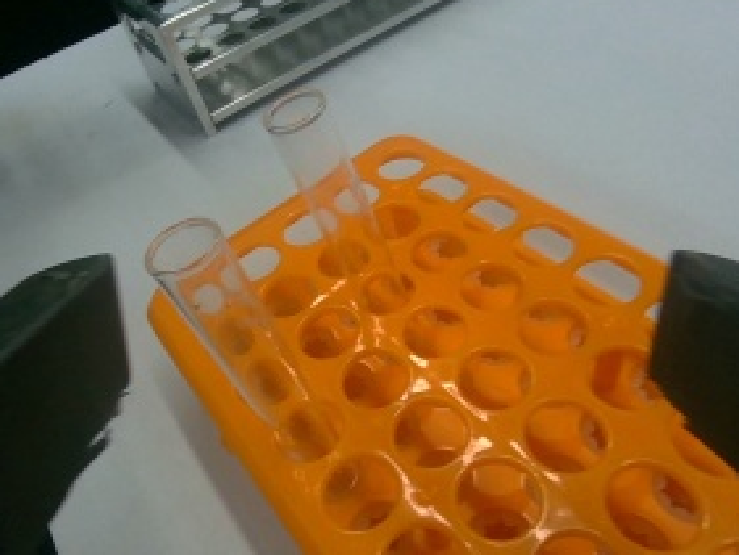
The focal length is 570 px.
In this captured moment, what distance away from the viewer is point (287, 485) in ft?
0.460

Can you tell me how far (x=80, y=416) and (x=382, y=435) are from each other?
8.4cm

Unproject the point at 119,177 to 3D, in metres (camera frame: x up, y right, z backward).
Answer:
(0.062, -0.154, -0.346)

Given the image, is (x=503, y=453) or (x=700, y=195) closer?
(x=503, y=453)

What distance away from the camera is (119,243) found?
0.301 meters

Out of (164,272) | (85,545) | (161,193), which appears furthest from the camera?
(161,193)

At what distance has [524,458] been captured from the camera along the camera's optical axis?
134 mm

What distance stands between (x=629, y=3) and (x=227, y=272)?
14.42 inches

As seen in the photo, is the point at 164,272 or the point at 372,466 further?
the point at 372,466

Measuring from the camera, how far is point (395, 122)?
327 mm

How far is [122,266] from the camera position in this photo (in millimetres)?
287

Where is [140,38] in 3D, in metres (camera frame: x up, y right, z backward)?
(0.154, -0.147, -0.361)

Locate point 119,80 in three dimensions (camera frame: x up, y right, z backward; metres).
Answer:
(0.156, -0.197, -0.442)

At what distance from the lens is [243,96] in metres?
0.359

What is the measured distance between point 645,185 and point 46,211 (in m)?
0.327

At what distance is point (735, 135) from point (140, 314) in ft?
0.936

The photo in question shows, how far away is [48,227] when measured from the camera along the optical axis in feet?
1.068

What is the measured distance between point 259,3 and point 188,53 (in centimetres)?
5.5

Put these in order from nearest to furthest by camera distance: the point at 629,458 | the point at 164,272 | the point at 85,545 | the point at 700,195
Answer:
the point at 164,272 < the point at 629,458 < the point at 85,545 < the point at 700,195

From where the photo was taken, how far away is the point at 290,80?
1.223 feet

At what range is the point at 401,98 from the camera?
343 mm

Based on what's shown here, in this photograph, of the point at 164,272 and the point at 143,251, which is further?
the point at 143,251

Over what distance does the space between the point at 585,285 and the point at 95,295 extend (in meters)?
0.132
